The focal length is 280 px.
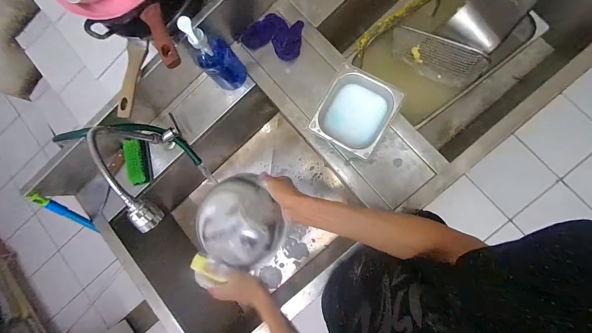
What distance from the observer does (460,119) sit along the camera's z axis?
0.971 meters

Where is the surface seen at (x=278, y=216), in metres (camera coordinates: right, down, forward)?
(-0.033, 0.093, 0.516)

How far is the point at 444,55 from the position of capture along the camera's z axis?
777mm

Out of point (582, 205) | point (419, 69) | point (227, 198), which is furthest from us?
point (582, 205)

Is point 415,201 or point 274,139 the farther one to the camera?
point 274,139

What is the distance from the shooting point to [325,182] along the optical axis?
1.038 metres

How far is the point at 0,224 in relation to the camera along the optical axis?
6.231 ft

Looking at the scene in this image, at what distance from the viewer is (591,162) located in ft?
4.670

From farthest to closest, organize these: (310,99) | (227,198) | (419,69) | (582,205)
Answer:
(582,205), (419,69), (310,99), (227,198)

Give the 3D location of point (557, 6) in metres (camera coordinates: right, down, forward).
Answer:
(0.774, -0.472, 0.823)

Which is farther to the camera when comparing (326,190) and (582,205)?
(582,205)

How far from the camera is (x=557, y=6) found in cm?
82.4

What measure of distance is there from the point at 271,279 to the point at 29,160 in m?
2.187

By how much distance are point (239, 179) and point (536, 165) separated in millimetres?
1541

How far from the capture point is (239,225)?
490mm

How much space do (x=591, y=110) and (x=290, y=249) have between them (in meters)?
1.613

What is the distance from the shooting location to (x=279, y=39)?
2.410 feet

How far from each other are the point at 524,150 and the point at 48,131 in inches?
121.25

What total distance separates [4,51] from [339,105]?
6.289ft

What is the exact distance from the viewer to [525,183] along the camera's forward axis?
1374mm

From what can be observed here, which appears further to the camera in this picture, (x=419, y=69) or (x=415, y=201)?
(x=419, y=69)

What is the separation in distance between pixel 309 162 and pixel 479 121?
1.999 feet

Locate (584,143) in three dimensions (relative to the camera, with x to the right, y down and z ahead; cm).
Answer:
(146.2, -11.6, 140.9)
